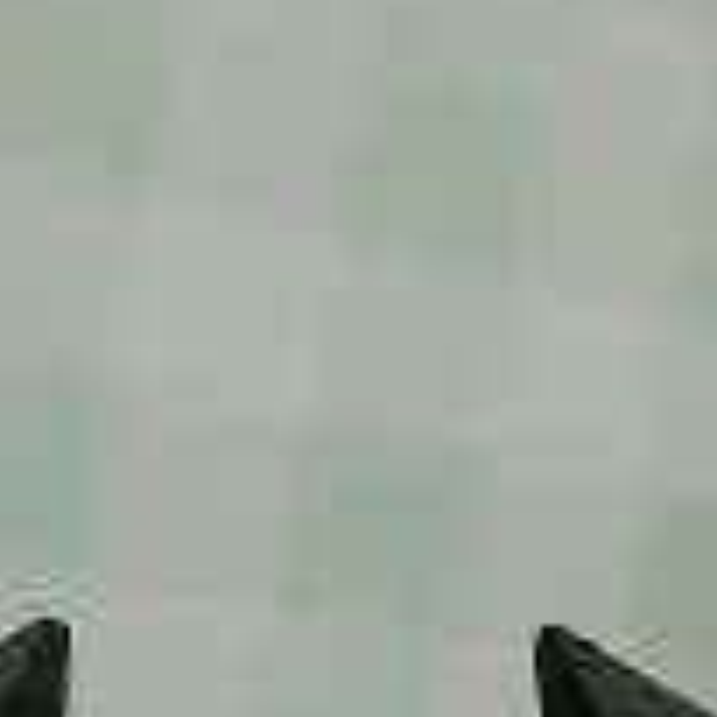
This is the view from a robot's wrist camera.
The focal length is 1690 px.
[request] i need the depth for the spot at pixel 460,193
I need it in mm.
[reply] 356
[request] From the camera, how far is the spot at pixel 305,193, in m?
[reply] 0.347
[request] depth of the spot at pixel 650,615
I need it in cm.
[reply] 36.6
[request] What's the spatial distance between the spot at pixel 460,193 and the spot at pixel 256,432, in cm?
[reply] 6.6
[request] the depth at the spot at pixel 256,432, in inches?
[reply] 13.5
